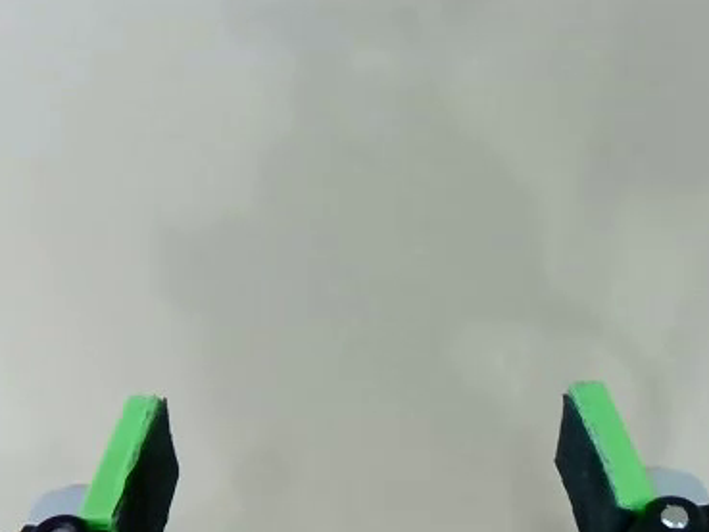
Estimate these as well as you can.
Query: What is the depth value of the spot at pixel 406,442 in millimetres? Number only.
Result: 279
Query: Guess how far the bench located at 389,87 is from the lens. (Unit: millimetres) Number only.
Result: 284
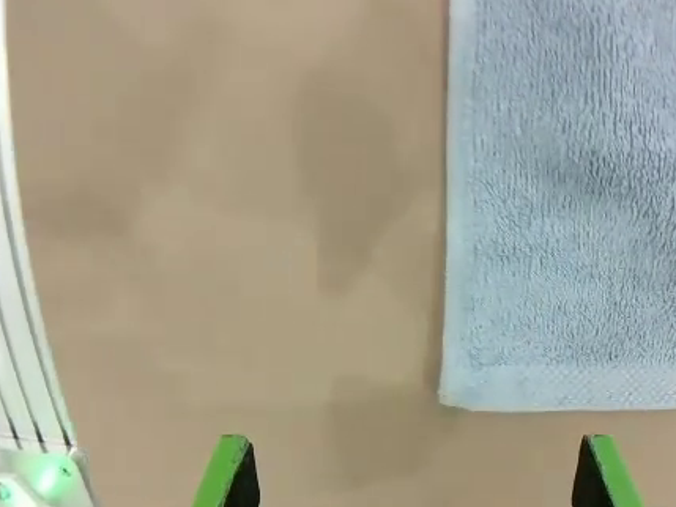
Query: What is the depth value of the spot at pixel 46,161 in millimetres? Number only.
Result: 185
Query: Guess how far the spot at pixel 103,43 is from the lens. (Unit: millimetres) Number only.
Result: 170
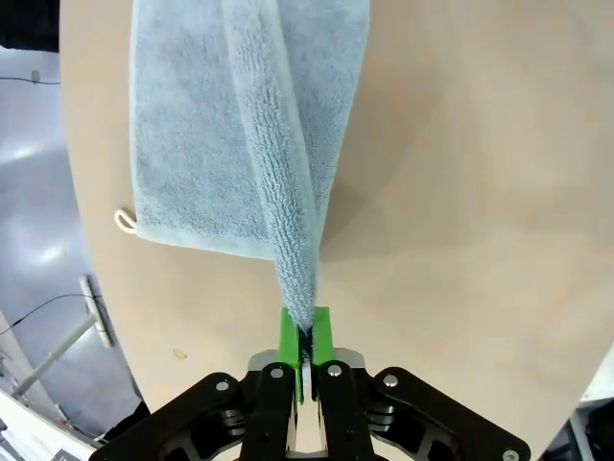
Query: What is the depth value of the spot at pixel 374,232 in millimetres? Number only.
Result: 270
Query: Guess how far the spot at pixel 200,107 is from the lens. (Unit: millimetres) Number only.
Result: 255
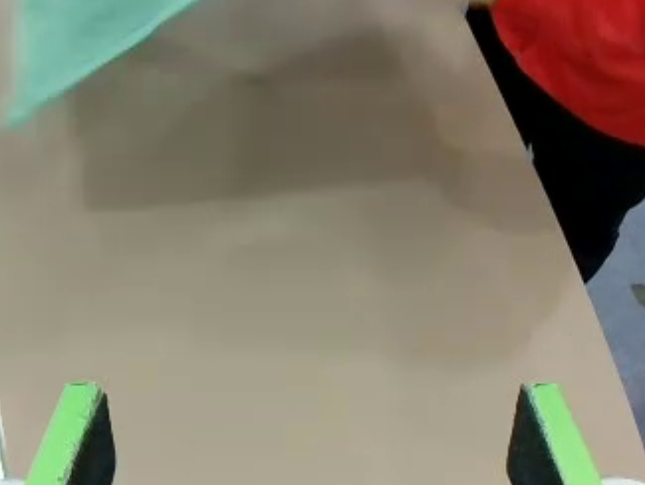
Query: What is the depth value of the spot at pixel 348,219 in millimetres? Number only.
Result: 726
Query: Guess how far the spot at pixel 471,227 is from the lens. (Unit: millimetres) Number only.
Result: 744
